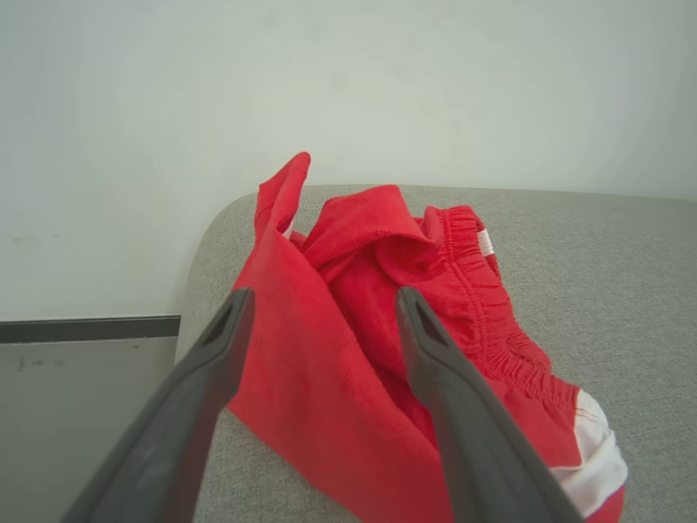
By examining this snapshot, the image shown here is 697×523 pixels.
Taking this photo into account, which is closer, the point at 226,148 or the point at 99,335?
the point at 226,148

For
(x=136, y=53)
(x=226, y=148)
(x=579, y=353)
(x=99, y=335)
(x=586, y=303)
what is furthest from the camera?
(x=99, y=335)

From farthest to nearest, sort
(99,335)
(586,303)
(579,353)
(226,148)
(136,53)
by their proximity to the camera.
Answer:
(99,335) → (226,148) → (136,53) → (586,303) → (579,353)

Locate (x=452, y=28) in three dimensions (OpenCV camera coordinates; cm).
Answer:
(10.3, -22.9, 36.7)

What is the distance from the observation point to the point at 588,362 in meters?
0.236

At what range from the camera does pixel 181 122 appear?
0.394 m

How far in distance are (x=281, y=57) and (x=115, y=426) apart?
505 millimetres

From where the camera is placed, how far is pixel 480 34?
0.372m

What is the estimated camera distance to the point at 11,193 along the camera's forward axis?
16.43 inches

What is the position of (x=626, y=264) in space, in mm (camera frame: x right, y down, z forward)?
(253, 2, 325)

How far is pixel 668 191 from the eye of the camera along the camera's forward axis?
20.82 inches

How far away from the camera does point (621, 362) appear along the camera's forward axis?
24.0 cm

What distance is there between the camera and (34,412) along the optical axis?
0.453m

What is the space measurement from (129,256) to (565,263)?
0.534m

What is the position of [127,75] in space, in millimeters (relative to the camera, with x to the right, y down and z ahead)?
(-220, -186, 358)

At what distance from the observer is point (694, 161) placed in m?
0.495

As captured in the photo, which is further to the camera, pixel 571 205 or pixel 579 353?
pixel 571 205

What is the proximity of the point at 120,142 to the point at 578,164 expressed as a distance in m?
0.562

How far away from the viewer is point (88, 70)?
0.351m

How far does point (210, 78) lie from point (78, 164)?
0.190m

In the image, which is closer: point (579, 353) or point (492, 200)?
point (579, 353)

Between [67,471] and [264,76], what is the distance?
0.527 metres

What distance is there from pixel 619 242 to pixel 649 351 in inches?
5.43
